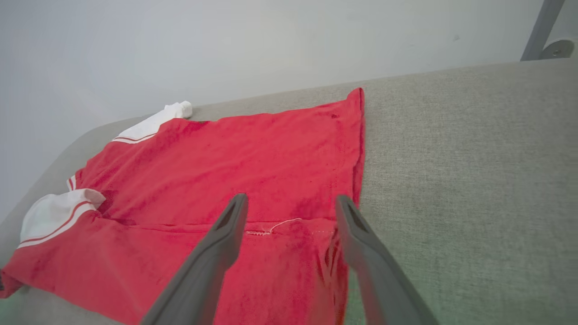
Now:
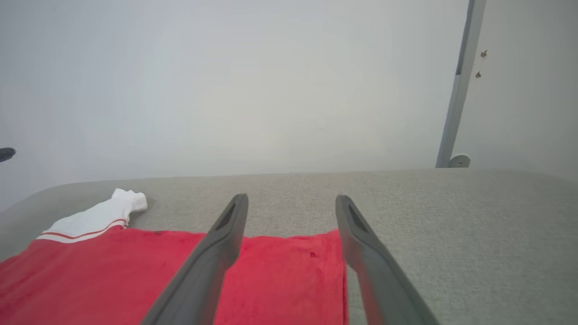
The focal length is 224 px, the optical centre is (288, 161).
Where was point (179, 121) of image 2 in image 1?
[185, 38]
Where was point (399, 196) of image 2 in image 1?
[466, 107]
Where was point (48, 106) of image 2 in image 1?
[60, 46]
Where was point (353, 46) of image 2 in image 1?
out of view
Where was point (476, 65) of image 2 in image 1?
out of view
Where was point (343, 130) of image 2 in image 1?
[388, 18]
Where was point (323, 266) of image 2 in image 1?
hidden
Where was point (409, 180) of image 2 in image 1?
[484, 82]
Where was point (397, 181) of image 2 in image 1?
[464, 85]
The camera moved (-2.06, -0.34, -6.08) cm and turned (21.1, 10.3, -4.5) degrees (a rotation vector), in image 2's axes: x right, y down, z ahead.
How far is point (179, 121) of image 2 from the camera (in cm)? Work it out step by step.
In image 1: (185, 38)
Lens distortion: small
Without the rotation = (185, 38) rotated by (-21.1, -10.3, 4.5) degrees = (156, 116)
Parallax in x = 156 - 179 = -23 px
Pixels from centre = 156 - 288 = -132 px
Depth = (focal length * move right - pixels from centre * move ahead) / parallax = (224 * (-2.06) - (-132) * (-6.08)) / (-23) = (-461.44 - 802.56) / (-23) = -1264 / (-23) = 55.0 cm
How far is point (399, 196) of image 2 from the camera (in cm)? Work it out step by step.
In image 1: (466, 107)
Lens distortion: small
Without the rotation = (466, 107) rotated by (-21.1, -10.3, 4.5) degrees = (407, 203)
Parallax in x = 407 - 399 = 8 px, too small to triangulate
Depth by eye ≈ 27.9 cm
